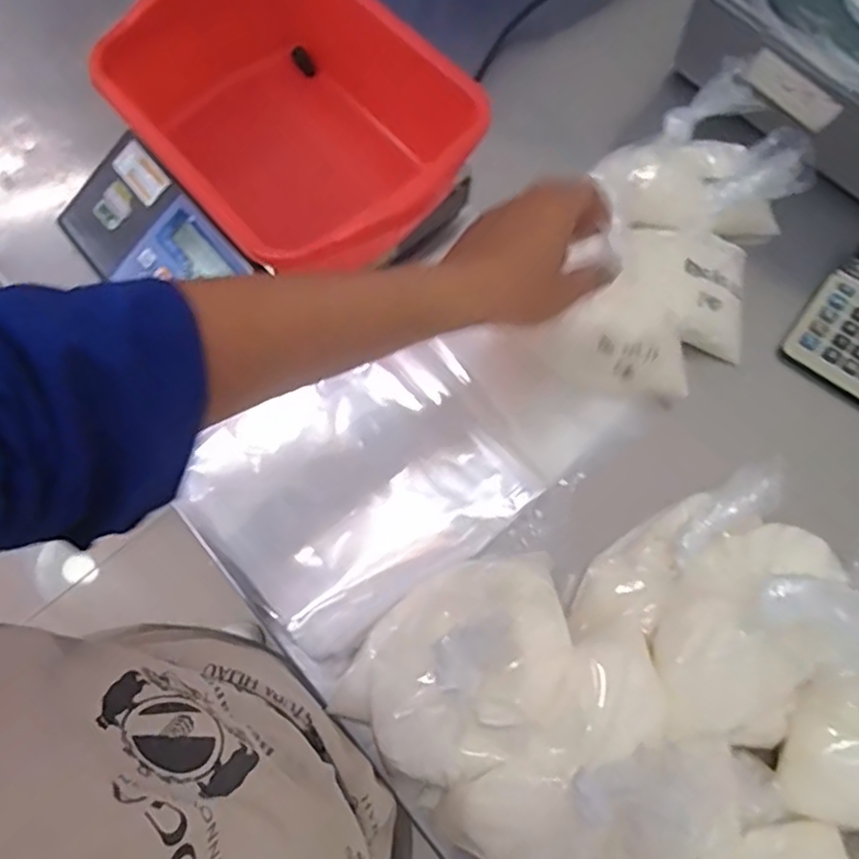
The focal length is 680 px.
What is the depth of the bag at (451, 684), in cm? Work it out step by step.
Edge pixels: (551, 577), (379, 751)
Real span ≈ 17.4 cm
Span in pixels = √((551 - 379)² + (751 - 577)²) = 245 px
Distance = focal length × real span / span in pixels = 680 × 17.4 / 245 = 48.3 cm
